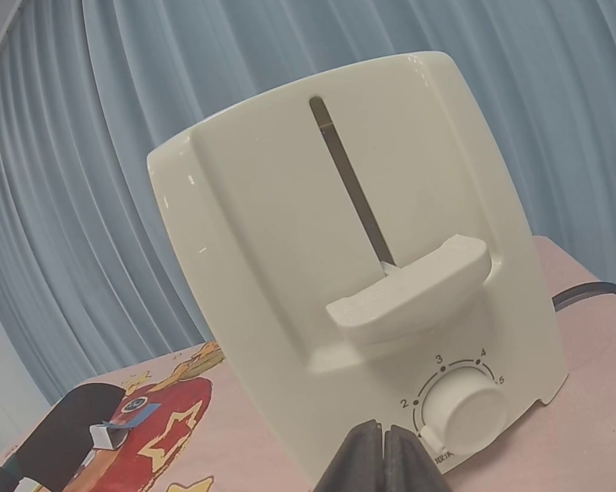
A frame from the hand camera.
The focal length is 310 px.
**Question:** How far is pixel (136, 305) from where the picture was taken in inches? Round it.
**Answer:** 54

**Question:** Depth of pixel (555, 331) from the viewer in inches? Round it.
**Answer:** 4

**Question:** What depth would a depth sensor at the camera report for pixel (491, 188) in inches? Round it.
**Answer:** 4

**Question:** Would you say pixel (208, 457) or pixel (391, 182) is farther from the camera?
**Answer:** pixel (208, 457)

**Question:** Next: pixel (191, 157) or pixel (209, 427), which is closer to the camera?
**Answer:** pixel (191, 157)

